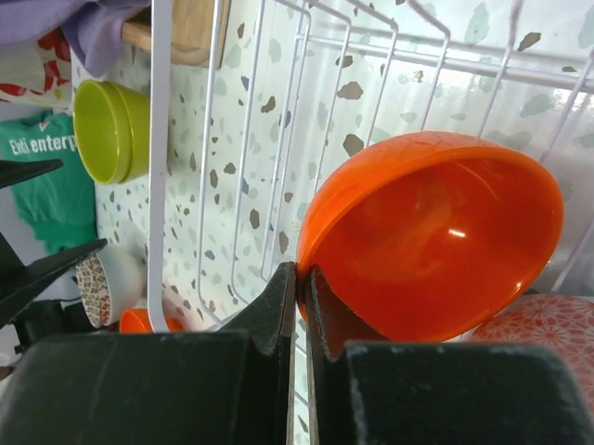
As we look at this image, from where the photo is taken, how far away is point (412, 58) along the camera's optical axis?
216 millimetres

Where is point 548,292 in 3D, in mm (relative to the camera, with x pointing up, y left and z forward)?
(-34, -129, 191)

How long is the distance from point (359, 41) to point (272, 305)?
0.205m

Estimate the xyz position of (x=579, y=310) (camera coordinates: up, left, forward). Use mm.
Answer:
(-35, -117, 153)

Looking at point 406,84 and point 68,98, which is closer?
point 406,84

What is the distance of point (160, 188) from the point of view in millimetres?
226

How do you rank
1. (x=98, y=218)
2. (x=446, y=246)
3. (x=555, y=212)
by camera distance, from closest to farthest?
1. (x=555, y=212)
2. (x=446, y=246)
3. (x=98, y=218)

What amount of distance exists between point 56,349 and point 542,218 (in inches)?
6.36

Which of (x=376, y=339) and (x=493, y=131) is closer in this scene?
(x=376, y=339)

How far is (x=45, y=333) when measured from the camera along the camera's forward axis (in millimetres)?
576

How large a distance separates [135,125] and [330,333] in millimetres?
366

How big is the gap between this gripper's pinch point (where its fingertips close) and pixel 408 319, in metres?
0.069

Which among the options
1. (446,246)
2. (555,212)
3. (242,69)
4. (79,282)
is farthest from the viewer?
(79,282)

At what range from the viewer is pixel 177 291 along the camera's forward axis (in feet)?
1.589

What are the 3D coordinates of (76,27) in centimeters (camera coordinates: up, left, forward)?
(19.8, 22.5, 35.6)

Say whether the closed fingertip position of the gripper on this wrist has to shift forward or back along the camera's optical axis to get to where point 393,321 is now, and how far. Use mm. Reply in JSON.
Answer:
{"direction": "forward", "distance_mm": 33}

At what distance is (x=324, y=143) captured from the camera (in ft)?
0.891

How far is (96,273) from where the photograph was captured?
1.616ft

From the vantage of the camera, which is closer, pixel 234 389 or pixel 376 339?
pixel 234 389

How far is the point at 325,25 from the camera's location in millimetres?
252

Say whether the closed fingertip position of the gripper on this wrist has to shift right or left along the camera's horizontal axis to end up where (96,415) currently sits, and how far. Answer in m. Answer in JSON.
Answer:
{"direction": "left", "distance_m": 0.016}

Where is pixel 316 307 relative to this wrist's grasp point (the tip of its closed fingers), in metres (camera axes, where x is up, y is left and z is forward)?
(-0.003, -0.005, -0.052)

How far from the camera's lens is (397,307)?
18.6cm

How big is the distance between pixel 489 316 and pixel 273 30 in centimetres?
25.4

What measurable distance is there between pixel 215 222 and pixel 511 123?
0.957 feet

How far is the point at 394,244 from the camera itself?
7.47 inches

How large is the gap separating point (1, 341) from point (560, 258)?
2.286 ft
